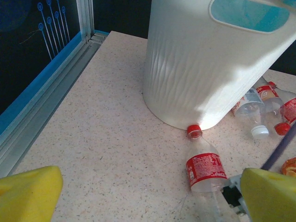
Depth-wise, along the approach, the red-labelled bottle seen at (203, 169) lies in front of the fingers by 155 mm.
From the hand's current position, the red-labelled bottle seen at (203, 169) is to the right.
